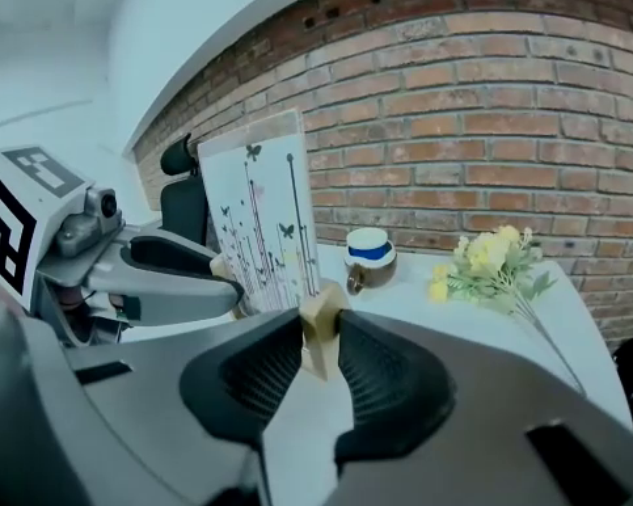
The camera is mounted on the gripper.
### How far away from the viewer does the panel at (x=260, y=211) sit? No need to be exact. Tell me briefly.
10 cm or so.

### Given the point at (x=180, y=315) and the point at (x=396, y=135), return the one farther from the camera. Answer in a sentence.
The more distant is the point at (x=396, y=135).

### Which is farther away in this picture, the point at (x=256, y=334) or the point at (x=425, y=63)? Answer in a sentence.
The point at (x=425, y=63), it's more distant.

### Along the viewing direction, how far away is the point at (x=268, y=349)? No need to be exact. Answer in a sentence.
That's 8 cm.

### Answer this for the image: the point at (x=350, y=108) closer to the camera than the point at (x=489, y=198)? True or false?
False

